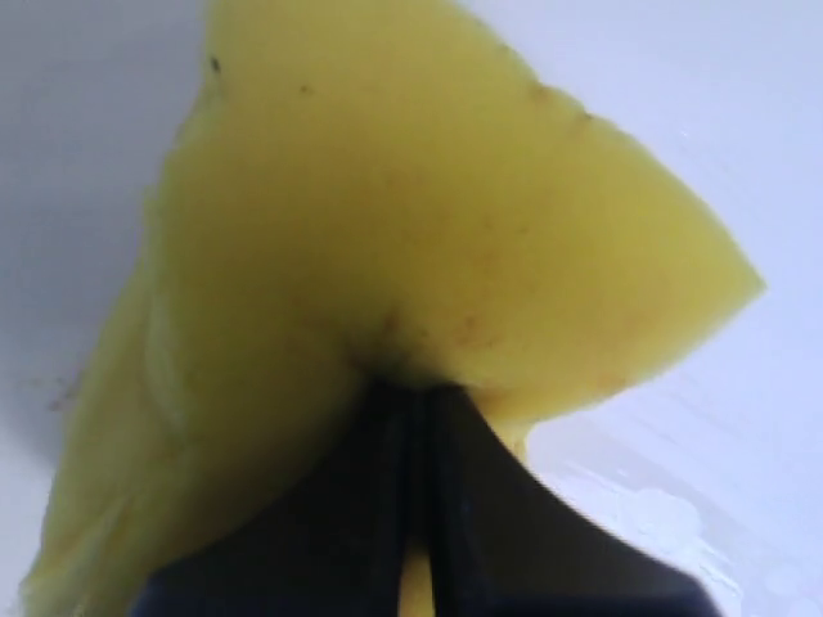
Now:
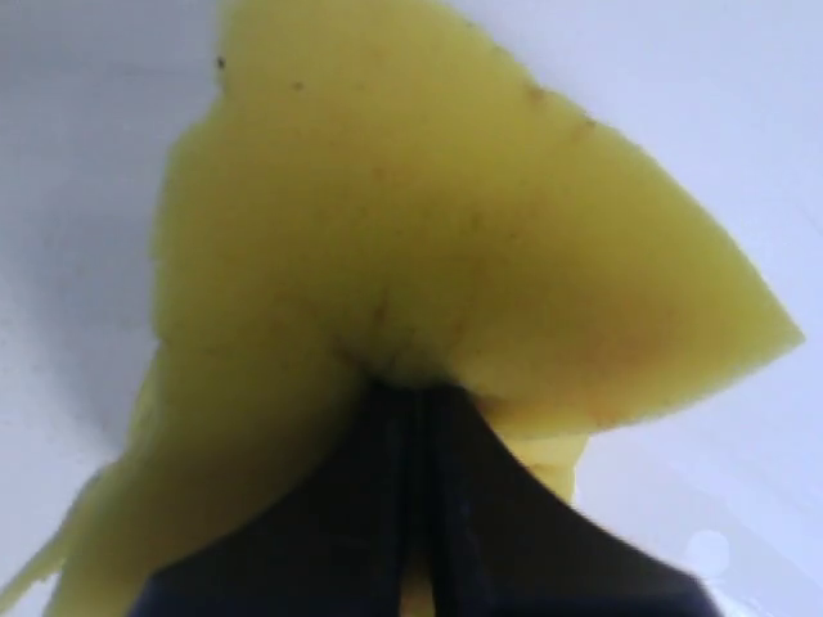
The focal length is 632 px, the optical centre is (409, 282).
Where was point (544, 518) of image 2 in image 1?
on the gripper
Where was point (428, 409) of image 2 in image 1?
on the gripper
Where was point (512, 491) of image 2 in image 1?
on the gripper
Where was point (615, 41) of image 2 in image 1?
out of view
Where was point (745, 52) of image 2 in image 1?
out of view
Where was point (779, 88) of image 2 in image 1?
out of view
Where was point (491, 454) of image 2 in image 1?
on the gripper
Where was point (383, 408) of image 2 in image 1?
on the gripper
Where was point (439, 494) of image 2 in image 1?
on the gripper
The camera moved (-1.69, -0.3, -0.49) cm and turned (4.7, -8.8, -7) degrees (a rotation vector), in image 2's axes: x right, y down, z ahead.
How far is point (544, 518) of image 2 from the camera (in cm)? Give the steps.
In image 1: it moves with the camera, so can't triangulate
Depth by eye ~ 7.1 cm
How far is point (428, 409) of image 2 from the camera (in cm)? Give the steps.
In image 1: it moves with the camera, so can't triangulate
Depth by eye ~ 10.4 cm
